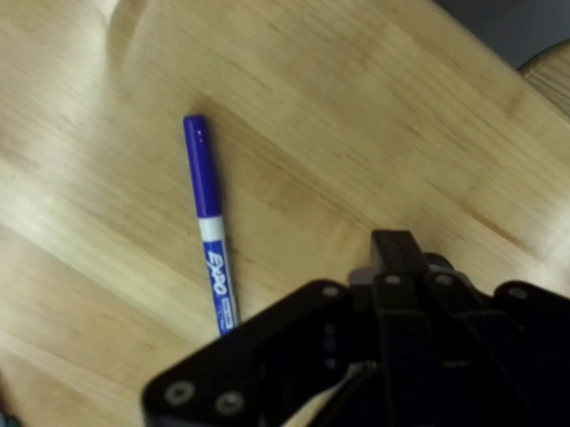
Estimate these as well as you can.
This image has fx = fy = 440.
the blue-purple marker @ (207, 177) observed depth ... 20.4 centimetres
the surface at (336, 107) observed depth ... 20.8 centimetres
the surface at (21, 144) depth from viewpoint ... 21.1 centimetres
measured depth of the surface at (339, 161) ... 21.1 centimetres
the surface at (209, 369) camera distance ... 9.1 centimetres
the surface at (155, 207) distance from lens ... 21.5 centimetres
depth at the surface at (0, 165) ... 21.2 centimetres
measured distance the surface at (339, 161) to the surface at (209, 369) ... 14.0 centimetres
